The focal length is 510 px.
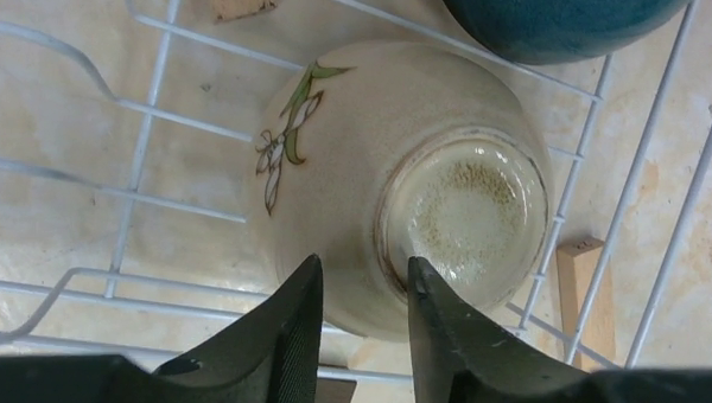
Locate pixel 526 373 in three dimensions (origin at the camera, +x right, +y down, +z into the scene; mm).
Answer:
(23, 24, 69)

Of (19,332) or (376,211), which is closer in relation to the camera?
(376,211)

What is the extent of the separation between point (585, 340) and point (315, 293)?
21.9 cm

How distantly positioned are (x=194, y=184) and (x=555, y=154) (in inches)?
7.19

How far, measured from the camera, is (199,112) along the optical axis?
21.0 cm

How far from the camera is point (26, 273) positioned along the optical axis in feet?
0.663

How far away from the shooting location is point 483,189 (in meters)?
0.154

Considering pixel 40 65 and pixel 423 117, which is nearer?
pixel 423 117

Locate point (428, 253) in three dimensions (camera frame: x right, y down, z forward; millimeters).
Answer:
(22, 15, 152)

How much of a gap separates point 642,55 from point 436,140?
196 millimetres

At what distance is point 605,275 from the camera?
0.287 m

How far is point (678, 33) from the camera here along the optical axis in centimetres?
27.8

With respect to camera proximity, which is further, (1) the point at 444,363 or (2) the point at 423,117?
(2) the point at 423,117

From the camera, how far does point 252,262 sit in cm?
23.0

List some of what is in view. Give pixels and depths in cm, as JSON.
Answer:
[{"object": "beige bowl", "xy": [353, 157], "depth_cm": 14.8}]

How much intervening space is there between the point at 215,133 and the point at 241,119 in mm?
12

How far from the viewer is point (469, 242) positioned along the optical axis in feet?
0.513

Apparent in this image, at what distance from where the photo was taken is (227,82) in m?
0.211
